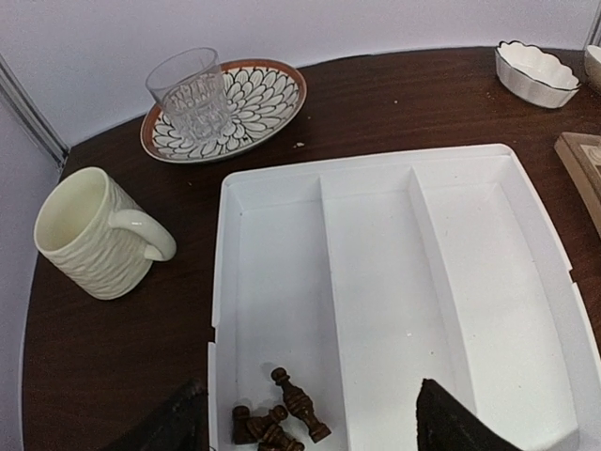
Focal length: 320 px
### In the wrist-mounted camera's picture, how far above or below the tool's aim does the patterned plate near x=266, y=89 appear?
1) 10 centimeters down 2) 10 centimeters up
2

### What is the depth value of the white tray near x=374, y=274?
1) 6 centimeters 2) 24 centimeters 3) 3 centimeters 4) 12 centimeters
2

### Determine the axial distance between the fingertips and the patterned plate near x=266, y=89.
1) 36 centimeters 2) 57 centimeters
1

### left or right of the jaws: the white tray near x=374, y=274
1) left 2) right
2

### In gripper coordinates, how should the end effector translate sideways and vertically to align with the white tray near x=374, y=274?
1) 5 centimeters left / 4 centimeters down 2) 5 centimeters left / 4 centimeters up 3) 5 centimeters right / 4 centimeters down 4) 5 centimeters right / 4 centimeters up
3

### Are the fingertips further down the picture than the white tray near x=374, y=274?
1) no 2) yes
2

